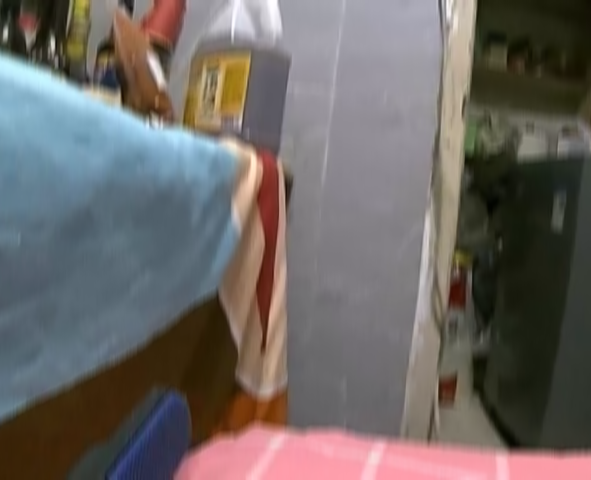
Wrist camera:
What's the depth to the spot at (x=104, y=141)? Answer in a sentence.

Looking through the camera, the spot at (x=104, y=141) is about 21 centimetres away.

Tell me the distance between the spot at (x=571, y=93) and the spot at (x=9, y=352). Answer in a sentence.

The distance of the spot at (x=571, y=93) from the spot at (x=9, y=352) is about 219 centimetres.

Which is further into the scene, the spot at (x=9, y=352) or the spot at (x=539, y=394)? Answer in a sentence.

Of the spot at (x=9, y=352) and the spot at (x=539, y=394), the one sitting further away is the spot at (x=539, y=394).

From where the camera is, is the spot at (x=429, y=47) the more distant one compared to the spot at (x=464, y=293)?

No.

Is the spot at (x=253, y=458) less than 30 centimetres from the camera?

No.

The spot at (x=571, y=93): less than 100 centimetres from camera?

No.

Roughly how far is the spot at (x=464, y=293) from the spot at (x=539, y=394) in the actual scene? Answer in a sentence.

Going straight from the spot at (x=464, y=293) to the spot at (x=539, y=394) covers 54 centimetres.

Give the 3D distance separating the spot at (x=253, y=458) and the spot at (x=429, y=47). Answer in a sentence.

The straight-line distance between the spot at (x=253, y=458) and the spot at (x=429, y=47) is 62 centimetres.

